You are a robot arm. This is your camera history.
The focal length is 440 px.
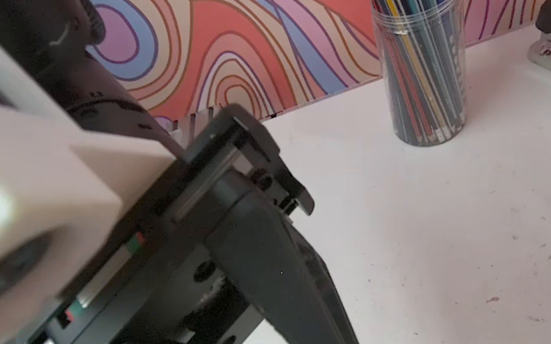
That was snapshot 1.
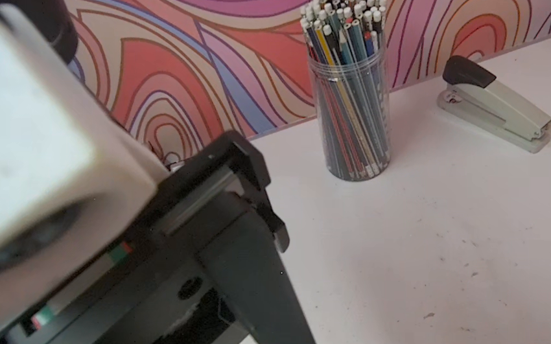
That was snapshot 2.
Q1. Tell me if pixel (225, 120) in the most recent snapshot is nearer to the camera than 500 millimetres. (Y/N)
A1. N.

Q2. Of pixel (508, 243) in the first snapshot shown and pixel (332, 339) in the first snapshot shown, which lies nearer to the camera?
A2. Pixel (332, 339) in the first snapshot shown.

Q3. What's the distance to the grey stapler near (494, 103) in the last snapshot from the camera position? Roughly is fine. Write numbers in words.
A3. Five hundred fifteen millimetres.

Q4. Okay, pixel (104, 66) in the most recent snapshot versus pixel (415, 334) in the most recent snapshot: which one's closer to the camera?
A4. Pixel (415, 334) in the most recent snapshot.

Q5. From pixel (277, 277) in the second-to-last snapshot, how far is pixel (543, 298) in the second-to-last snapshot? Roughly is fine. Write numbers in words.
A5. Three hundred thirteen millimetres.

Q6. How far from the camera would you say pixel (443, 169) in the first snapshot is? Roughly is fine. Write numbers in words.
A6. Four hundred fifty-five millimetres.

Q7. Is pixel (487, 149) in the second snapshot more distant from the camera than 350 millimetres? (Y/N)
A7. Y.

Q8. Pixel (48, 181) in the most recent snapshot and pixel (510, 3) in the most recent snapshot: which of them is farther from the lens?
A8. Pixel (510, 3) in the most recent snapshot.

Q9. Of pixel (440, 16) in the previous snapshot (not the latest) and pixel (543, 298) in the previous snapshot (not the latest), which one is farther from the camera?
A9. Pixel (440, 16) in the previous snapshot (not the latest).

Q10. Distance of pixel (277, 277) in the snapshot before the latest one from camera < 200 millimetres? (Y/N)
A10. Y.

